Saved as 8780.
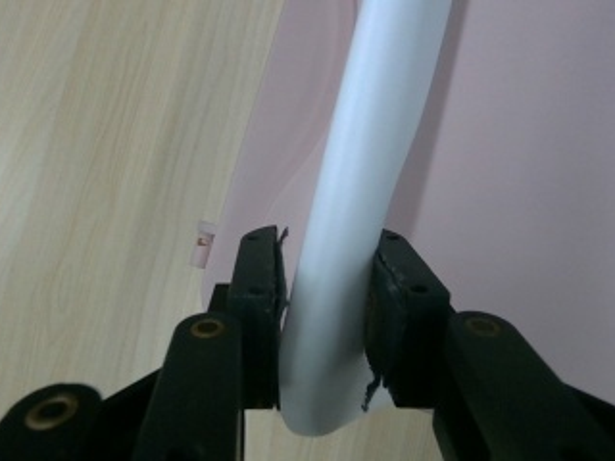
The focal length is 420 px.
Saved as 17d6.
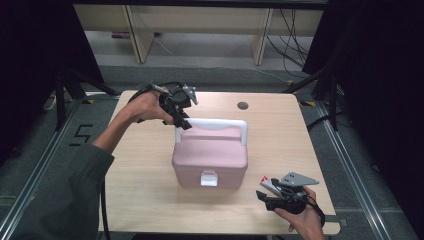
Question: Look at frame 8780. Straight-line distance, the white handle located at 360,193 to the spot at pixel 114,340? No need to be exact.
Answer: 11 inches

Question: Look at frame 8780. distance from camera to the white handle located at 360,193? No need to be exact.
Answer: 3 inches

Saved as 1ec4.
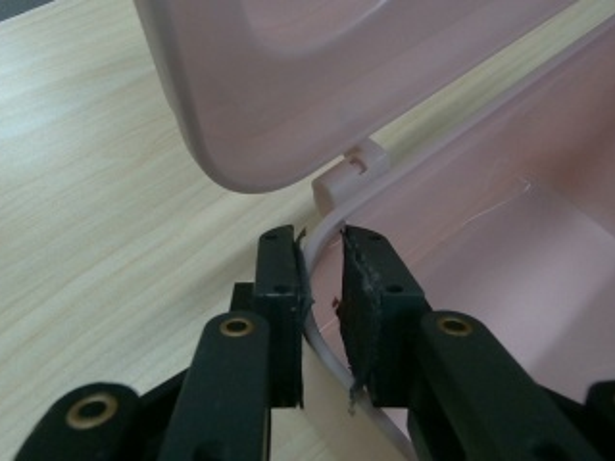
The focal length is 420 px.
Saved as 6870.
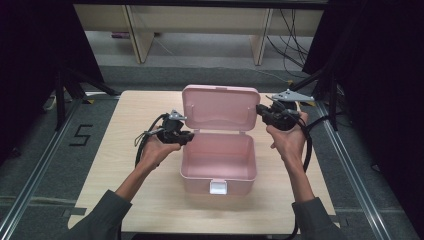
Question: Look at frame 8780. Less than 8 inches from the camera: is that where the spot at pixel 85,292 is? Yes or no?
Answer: no

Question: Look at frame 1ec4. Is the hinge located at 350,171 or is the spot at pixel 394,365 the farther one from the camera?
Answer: the hinge located at 350,171

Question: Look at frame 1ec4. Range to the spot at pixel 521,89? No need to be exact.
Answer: 6 inches

